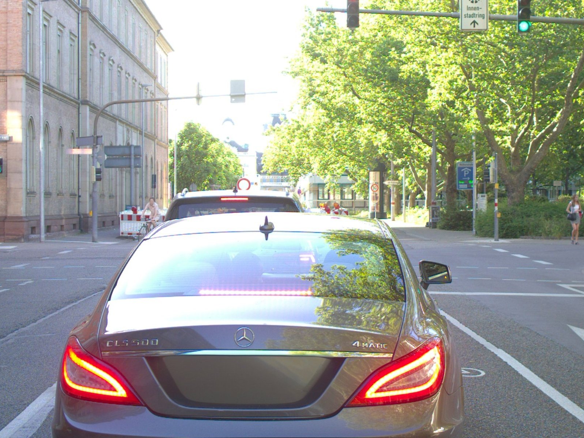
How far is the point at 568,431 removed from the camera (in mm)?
8415

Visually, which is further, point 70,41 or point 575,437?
point 70,41

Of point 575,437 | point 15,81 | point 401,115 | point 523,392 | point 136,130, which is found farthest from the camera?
point 401,115

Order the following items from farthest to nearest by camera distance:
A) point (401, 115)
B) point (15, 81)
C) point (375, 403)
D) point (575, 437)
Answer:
point (401, 115)
point (15, 81)
point (575, 437)
point (375, 403)

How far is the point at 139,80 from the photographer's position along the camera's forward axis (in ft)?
238

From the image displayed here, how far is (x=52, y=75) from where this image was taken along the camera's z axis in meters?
44.6

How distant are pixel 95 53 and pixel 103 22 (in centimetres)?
235

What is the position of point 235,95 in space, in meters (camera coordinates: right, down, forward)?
(-2.14, -4.71, 47.87)

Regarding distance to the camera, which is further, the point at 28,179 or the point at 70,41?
the point at 70,41

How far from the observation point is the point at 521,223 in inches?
2010

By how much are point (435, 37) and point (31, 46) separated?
15.9 metres

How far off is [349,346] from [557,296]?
16177 millimetres

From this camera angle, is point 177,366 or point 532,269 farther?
point 532,269

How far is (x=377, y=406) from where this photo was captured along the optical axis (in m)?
4.98

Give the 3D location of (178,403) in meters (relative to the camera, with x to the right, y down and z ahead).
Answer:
(-0.46, 0.74, 5.06)

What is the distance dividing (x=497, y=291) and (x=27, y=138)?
26.6m

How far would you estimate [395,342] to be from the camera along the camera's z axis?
5.06 m

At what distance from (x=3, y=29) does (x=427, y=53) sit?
20.3 metres

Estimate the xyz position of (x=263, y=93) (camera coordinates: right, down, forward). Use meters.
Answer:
(-1.08, -4.77, 47.75)

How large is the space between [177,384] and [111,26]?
5737 cm

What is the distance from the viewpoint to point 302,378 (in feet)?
16.4

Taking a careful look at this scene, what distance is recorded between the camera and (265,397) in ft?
16.3

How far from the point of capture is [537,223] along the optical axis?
5049 centimetres
